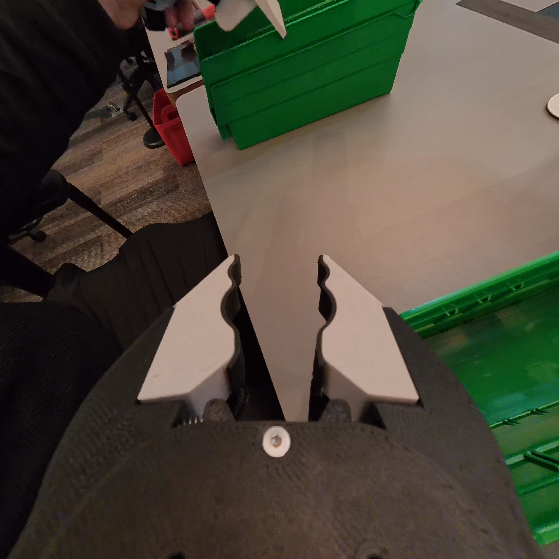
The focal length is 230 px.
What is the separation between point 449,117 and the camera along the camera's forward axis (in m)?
0.34

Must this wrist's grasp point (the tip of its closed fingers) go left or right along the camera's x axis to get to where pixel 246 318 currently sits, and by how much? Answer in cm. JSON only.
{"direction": "left", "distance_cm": 4.0}

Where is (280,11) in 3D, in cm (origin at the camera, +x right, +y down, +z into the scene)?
(0.1, -29.5, 25.9)

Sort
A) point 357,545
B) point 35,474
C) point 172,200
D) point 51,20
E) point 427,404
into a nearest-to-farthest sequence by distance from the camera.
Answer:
point 357,545 → point 427,404 → point 35,474 → point 51,20 → point 172,200

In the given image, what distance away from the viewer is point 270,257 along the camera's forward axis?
301 millimetres

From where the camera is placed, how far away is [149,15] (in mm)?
250

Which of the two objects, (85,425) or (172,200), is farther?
(172,200)

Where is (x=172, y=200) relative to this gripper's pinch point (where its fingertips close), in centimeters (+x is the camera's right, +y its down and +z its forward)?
(-64.5, -45.8, 125.5)

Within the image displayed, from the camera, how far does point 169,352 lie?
0.07m

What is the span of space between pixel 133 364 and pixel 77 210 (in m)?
2.03

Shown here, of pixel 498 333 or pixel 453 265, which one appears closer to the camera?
pixel 498 333

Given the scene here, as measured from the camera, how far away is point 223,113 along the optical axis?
0.33 meters

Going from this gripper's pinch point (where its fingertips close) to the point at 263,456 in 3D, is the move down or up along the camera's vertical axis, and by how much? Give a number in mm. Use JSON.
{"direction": "down", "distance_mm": 50}

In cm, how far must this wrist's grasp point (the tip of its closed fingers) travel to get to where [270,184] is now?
24.0

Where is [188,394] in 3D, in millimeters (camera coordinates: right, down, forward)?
(-24, 30, 62)

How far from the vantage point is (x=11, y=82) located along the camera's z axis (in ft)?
0.71

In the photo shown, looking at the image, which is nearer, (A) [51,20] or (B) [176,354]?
(B) [176,354]

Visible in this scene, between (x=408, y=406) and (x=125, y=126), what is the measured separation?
2563 mm

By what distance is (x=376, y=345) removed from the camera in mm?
77

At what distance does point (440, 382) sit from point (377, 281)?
8.11 inches

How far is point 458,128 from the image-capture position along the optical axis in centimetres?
32.4

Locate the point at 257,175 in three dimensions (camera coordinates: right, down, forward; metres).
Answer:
(-0.035, -0.162, 0.368)

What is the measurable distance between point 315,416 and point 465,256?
0.23 meters

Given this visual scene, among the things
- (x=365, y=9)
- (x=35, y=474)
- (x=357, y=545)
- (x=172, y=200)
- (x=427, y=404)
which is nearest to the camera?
(x=357, y=545)

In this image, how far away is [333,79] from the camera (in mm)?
334

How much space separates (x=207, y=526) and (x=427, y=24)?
0.72 m

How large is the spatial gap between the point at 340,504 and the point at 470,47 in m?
0.63
